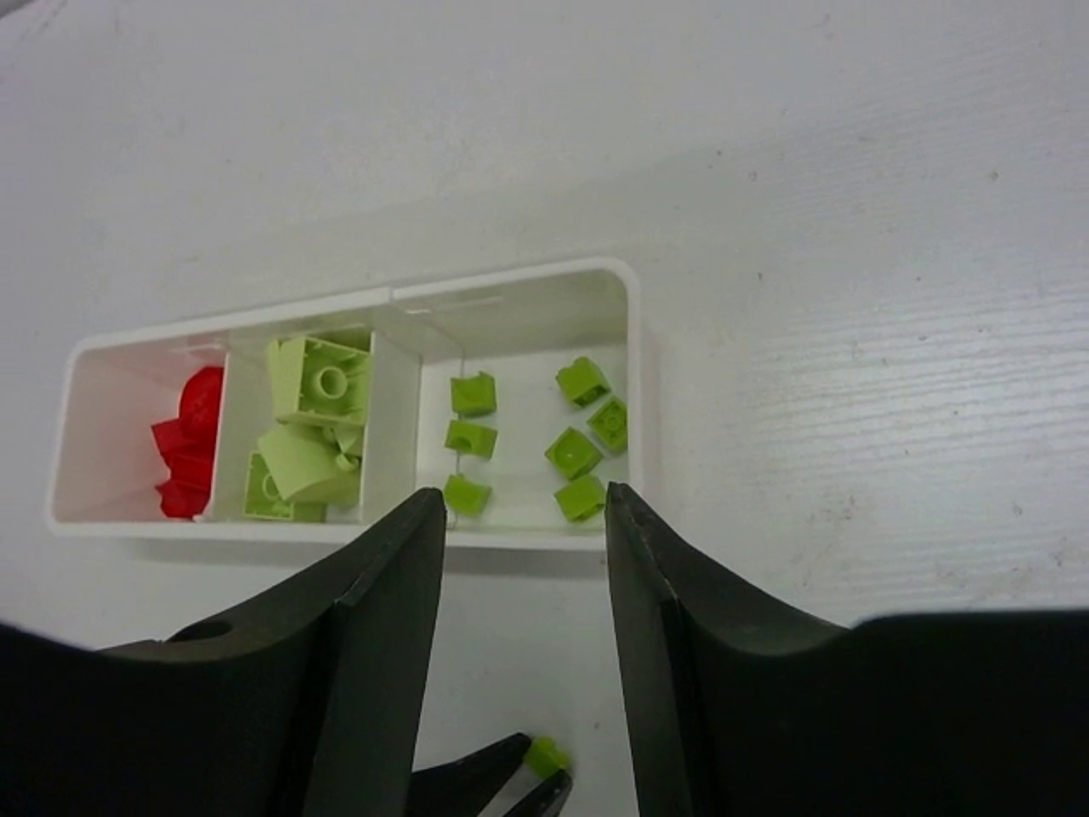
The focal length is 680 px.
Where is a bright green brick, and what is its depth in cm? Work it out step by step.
Pixel: (572, 451)
Edges: (558, 439), (589, 470)
Apparent size = √((589 − 558)² + (470 − 439)²) = 44 px
Real size ≈ 1.8 cm
Depth = focal length × real size ÷ apparent size = 680 × 1.8 ÷ 44 = 27.8 cm
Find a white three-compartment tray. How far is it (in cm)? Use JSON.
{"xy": [516, 324], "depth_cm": 27.8}
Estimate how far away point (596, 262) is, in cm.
22.8
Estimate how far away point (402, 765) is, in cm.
10.0
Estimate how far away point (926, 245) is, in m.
0.242
